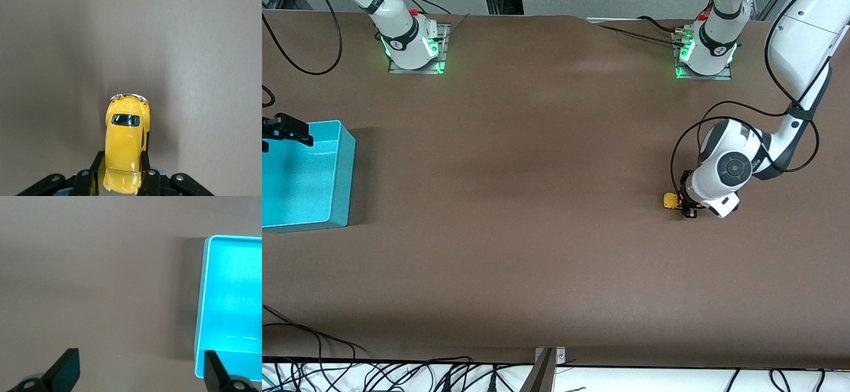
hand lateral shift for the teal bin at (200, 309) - 11 centimetres right
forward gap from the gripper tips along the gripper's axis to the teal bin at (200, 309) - 30 centimetres
